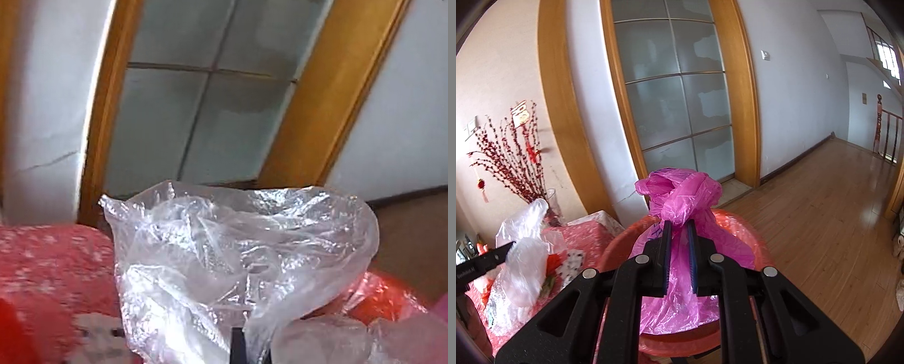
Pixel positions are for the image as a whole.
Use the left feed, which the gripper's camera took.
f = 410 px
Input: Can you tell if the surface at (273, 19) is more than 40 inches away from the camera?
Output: yes
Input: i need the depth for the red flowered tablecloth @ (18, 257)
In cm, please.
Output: about 29.1 centimetres
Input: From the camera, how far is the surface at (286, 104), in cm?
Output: about 173.1 centimetres
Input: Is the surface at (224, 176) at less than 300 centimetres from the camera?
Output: yes
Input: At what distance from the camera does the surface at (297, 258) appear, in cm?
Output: about 13.5 centimetres
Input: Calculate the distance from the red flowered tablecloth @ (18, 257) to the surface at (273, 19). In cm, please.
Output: about 135.1 centimetres
